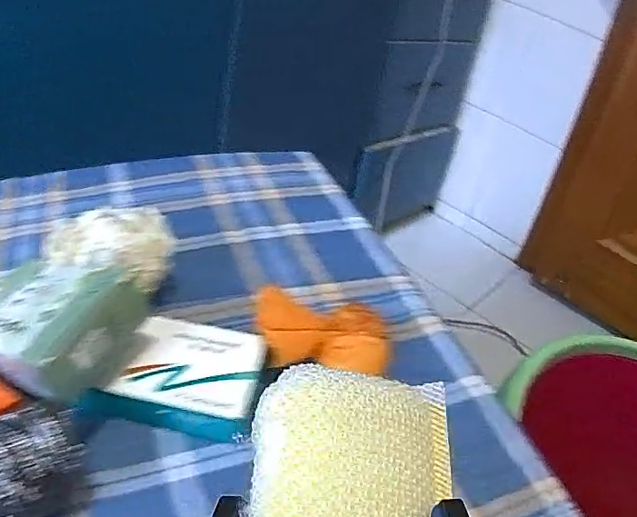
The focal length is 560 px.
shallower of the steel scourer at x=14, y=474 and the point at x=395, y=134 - the steel scourer at x=14, y=474
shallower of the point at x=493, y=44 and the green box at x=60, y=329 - the green box at x=60, y=329
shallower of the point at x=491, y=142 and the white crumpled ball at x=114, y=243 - the white crumpled ball at x=114, y=243
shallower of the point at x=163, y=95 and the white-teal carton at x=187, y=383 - the white-teal carton at x=187, y=383
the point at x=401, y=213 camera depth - 144.1 cm
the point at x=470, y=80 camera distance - 135.7 cm
